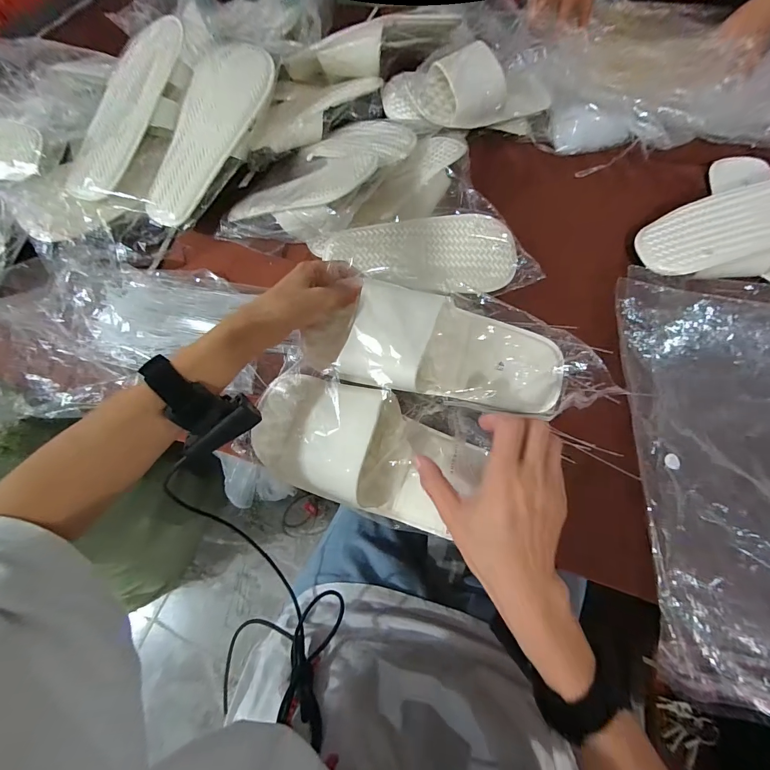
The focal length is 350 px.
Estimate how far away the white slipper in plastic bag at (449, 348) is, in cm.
35.5
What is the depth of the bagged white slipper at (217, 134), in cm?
48.6
